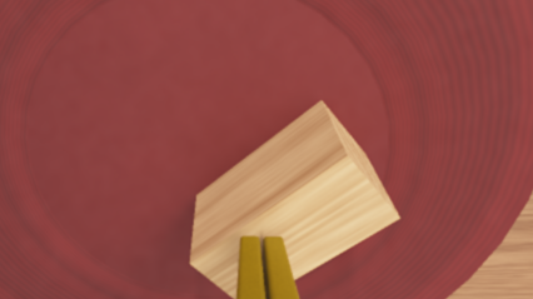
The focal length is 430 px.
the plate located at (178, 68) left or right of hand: Left
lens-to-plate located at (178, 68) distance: 147 millimeters
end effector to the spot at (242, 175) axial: 32 millimeters
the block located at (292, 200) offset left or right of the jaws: Right 8 millimeters
